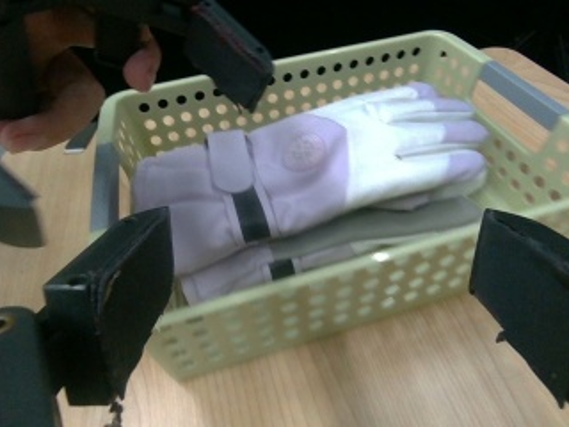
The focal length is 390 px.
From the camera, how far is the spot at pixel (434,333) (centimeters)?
23.7
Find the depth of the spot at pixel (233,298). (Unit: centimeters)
16.9
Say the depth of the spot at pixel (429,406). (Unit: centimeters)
21.0
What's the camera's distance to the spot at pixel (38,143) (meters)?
0.167
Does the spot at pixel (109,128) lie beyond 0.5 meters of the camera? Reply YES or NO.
NO.
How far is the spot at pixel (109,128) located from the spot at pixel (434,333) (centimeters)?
24.9
